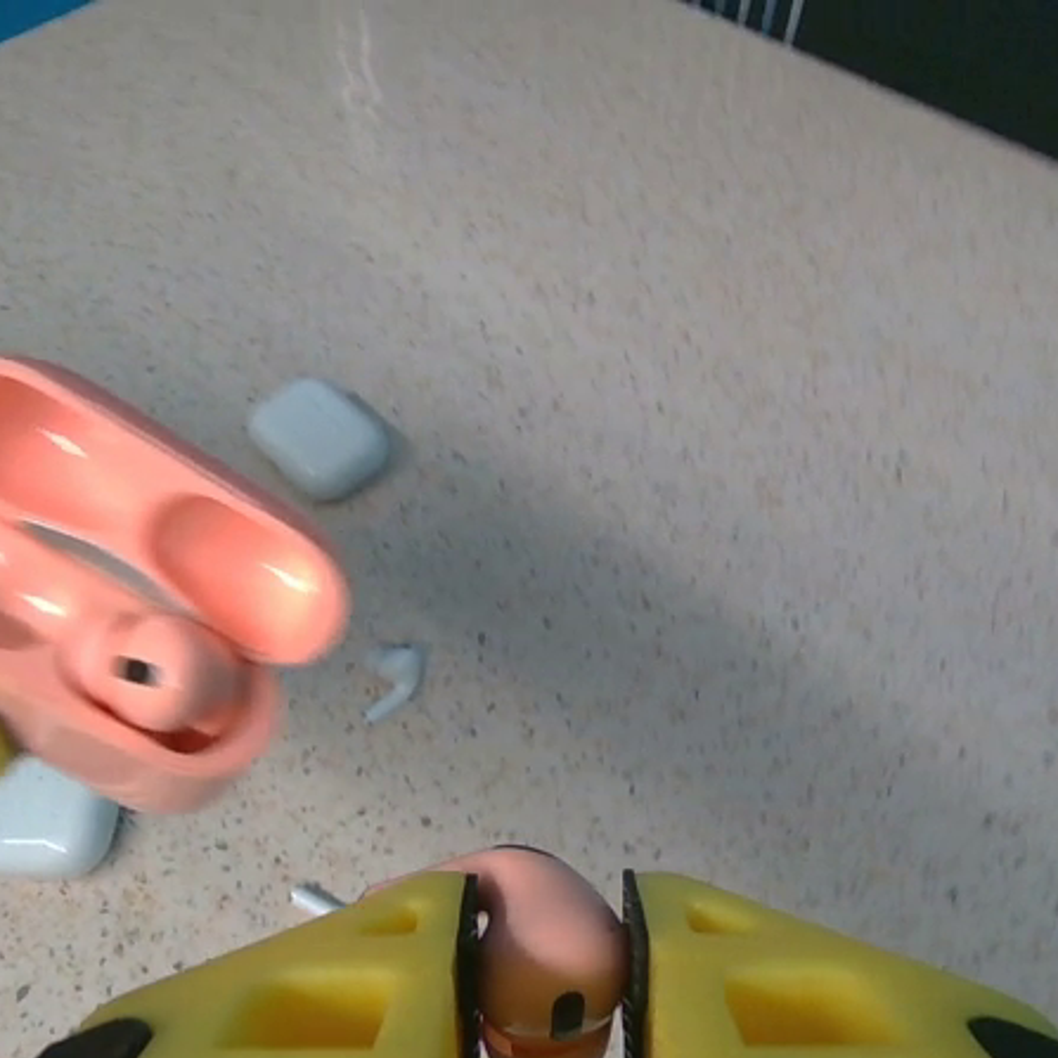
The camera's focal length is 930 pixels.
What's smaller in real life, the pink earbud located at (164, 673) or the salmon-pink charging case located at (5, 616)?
The pink earbud.

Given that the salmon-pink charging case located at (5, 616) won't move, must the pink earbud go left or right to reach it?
Left.

